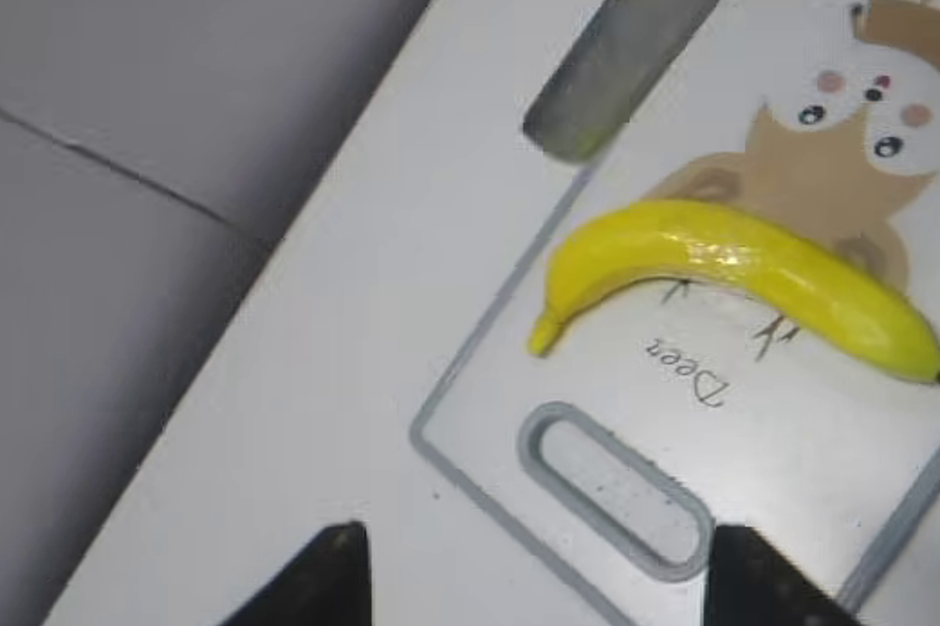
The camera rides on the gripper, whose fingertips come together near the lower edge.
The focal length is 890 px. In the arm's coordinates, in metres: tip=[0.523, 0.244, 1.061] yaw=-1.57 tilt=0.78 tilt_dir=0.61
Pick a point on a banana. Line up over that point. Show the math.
Banana: at (681, 239)
Spot straight below the gripper: (876, 594)
Offset right in the image ≈ -0.062 m
Offset up in the image ≈ 0.150 m
Image right, in the arm's axes = (cos(yaw), sin(yaw)) = (cos(-1.57), sin(-1.57)) = (0.001, -1.000)
Image up, in the arm's axes = (-sin(yaw), cos(yaw)) = (1.000, 0.001)
Move = offset right × image right + offset up × image up = -0.062 × (0.001, -1.000) + 0.150 × (1.000, 0.001) = (0.150, 0.062) m
Goal = tip + move = (0.523, 0.244) + (0.150, 0.062) = (0.673, 0.306) m
Distance to move = √(0.150² + 0.062²) = 0.162 m
Lined up already (within 0.02 m)? 0.162 ≥ 0.02, so no
